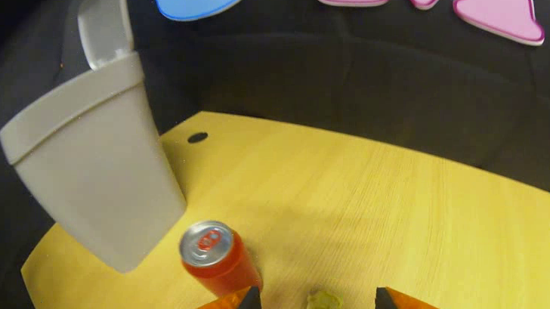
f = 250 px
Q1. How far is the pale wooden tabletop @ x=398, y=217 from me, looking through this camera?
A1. 30.2 cm

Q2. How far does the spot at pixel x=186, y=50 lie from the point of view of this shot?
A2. 56.2 cm

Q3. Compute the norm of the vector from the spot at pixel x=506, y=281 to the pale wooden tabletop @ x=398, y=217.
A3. 21.0 cm

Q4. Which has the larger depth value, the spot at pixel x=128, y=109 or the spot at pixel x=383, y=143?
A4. The spot at pixel x=383, y=143

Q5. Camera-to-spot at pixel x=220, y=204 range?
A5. 36.4 cm

